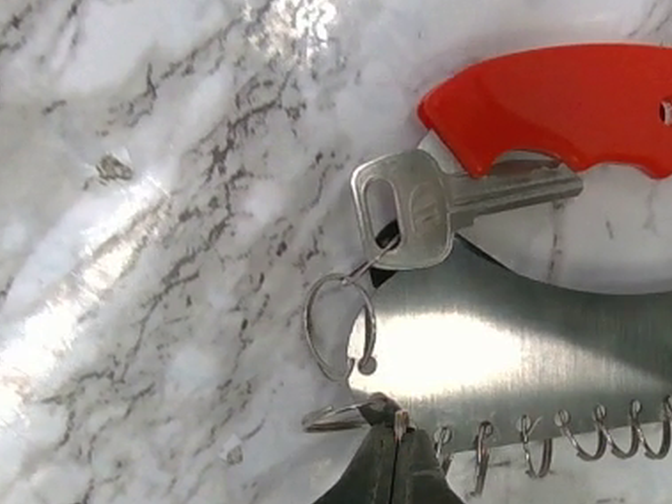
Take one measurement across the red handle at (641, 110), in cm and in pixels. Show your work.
Actual size ~ 2.6 cm
Endpoints: (637, 166), (647, 46)
Size in pixels = sqrt((647 - 637)**2 + (166 - 46)**2) = 120 px
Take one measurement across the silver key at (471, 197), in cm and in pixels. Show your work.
Actual size ~ 5.2 cm
Endpoints: (358, 222), (574, 175)
Size in pixels = sqrt((574 - 358)**2 + (222 - 175)**2) = 221 px
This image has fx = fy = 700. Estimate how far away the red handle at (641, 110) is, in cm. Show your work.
Distance from the camera = focal length * actual size / size in pixels = 700 * 2.6 / 120 = 15.2 cm
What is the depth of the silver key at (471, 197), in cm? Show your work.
Distance from the camera = focal length * actual size / size in pixels = 700 * 5.2 / 221 = 16.5 cm
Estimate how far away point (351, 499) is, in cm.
10.1
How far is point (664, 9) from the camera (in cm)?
16.3
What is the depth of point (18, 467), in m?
0.157
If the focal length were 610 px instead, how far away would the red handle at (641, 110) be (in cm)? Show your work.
Distance from the camera = focal length * actual size / size in pixels = 610 * 2.6 / 120 = 13.2 cm
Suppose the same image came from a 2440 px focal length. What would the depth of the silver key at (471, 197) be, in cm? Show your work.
Distance from the camera = focal length * actual size / size in pixels = 2440 * 5.2 / 221 = 57.4 cm
